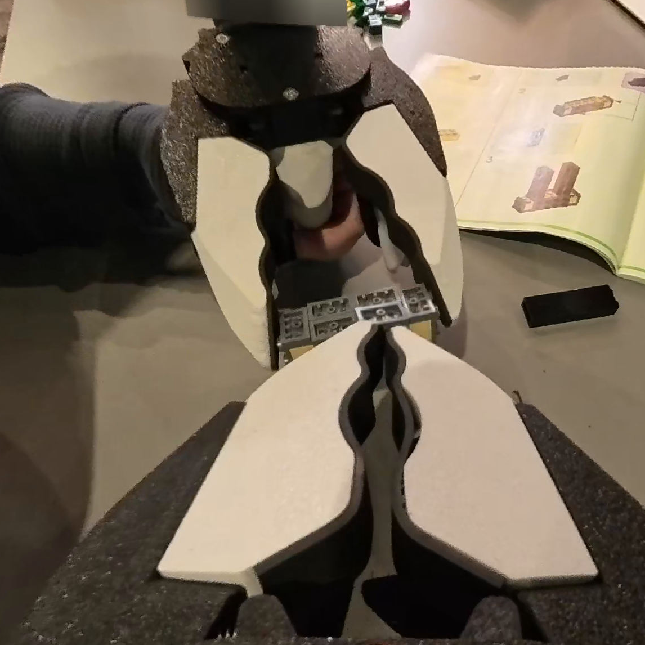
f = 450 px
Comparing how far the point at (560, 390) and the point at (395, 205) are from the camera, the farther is the point at (560, 390).
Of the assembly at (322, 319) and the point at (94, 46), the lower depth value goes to the assembly at (322, 319).
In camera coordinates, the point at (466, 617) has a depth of 63 mm.
